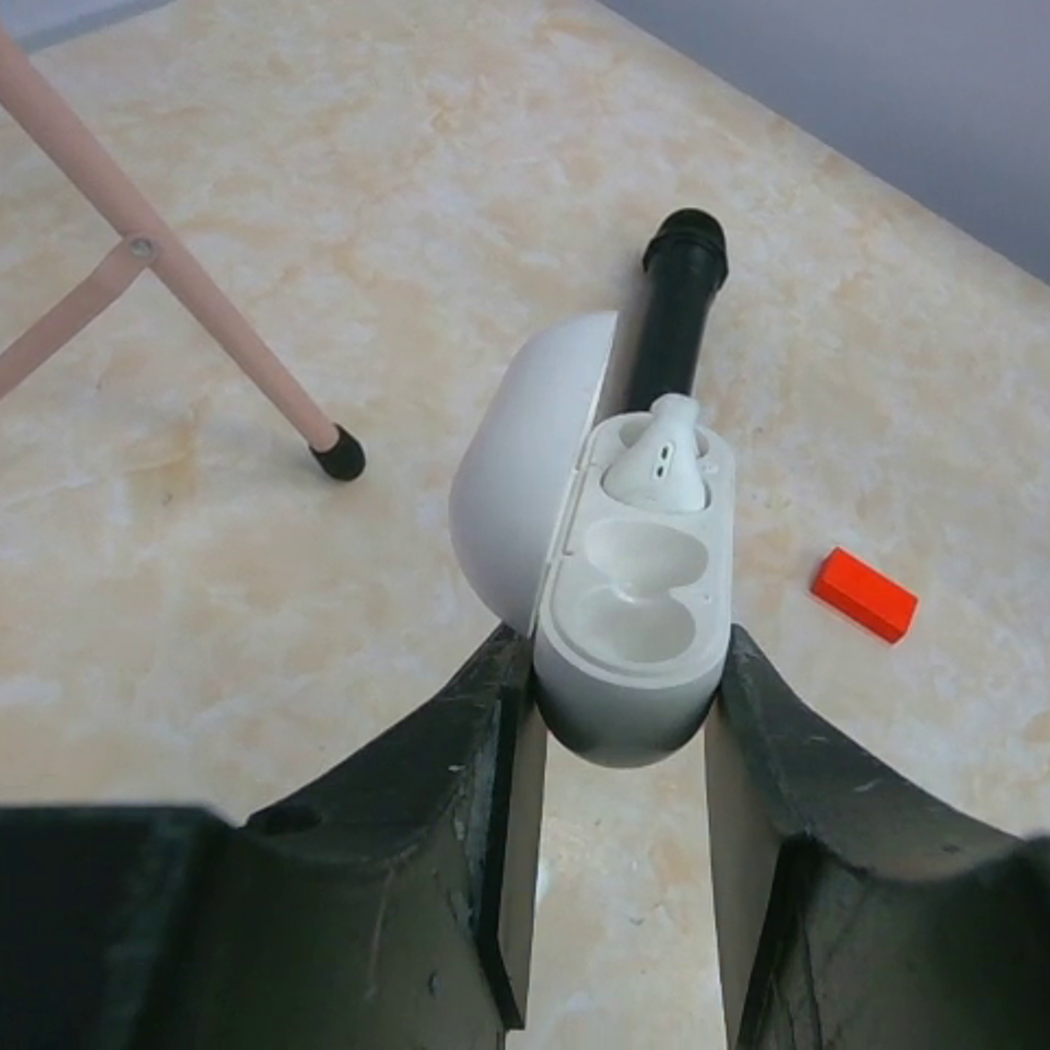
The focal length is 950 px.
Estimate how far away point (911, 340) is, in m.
0.628
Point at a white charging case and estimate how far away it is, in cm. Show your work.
Location: (602, 574)
Opposite edges: (514, 360), (707, 709)
Apparent size = sqrt((707 - 514)^2 + (709 - 360)^2) = 399 px
Actual size: about 5.4 cm
Distance = focal length * actual size / apparent size = 950 * 5.4 / 399 = 12.9 cm
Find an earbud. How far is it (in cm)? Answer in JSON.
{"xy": [655, 475], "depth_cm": 13.2}
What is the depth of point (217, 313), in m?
0.331
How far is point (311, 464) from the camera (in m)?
0.434
